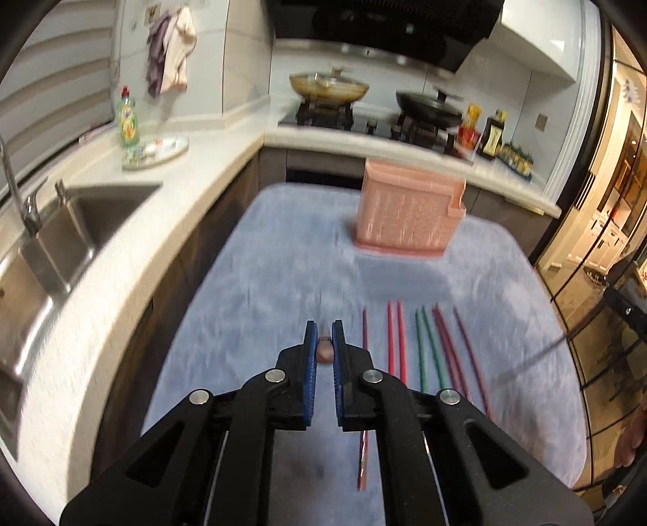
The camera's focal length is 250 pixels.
far object the blue-grey cloth at <283, 251> vs the surface at <426, 166>:
The surface at <426, 166>.
Distance (the blue-grey cloth at <283, 251>, the surface at <406, 125>):
95cm.
the surface at <406, 125> camera depth:
98cm.
nearer to lens (the surface at <459, 220> / the surface at <284, 225>):
The surface at <459, 220>.
sensor-to-surface at <342, 109> distance:
90cm.
the surface at <193, 357> depth value:
26cm.
